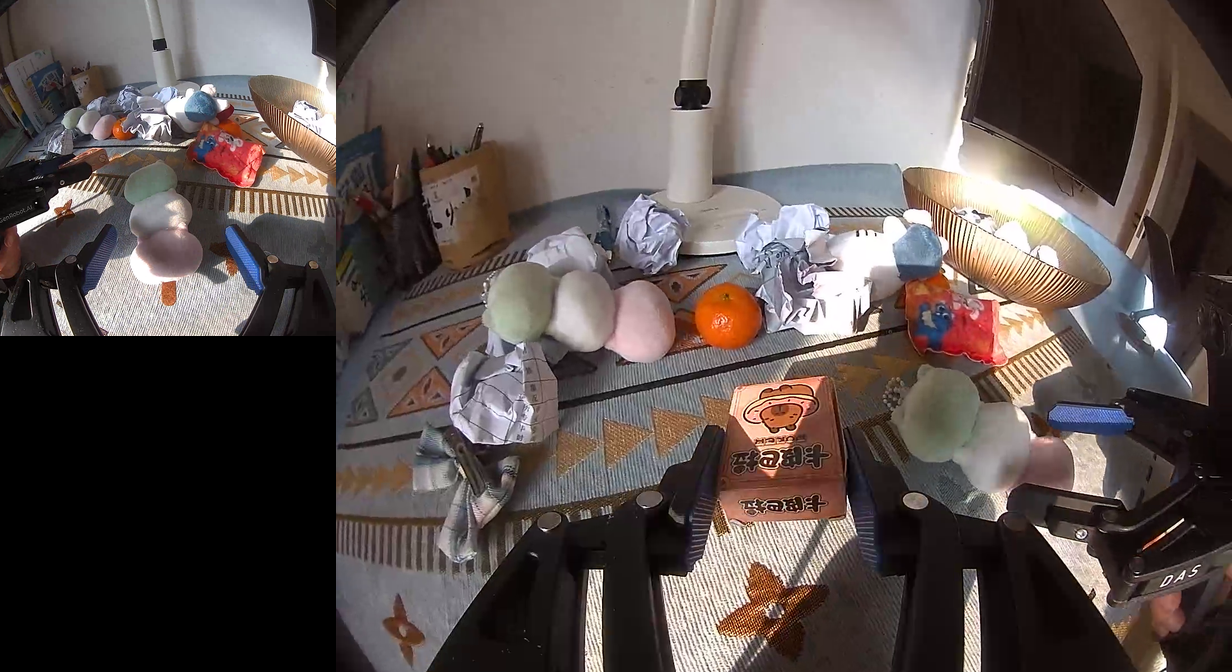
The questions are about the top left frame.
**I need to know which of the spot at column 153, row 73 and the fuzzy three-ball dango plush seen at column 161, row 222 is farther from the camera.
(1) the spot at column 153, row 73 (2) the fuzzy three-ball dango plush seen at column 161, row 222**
1

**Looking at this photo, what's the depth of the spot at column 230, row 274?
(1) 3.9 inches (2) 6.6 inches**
1

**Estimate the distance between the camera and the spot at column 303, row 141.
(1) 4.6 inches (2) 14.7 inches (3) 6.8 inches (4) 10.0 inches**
1

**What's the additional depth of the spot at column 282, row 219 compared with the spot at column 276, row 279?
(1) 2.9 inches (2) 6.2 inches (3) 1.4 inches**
1

